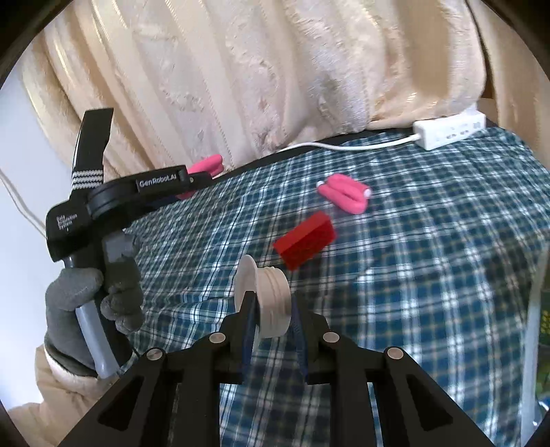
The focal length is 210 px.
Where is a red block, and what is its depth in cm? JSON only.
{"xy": [306, 239], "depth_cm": 21.0}
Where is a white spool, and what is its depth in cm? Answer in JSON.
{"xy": [266, 297], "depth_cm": 12.1}
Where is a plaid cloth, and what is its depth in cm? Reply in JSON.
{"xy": [430, 258], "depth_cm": 16.0}
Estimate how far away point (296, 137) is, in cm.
40.8
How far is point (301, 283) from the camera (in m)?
0.210
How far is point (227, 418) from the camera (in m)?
0.139
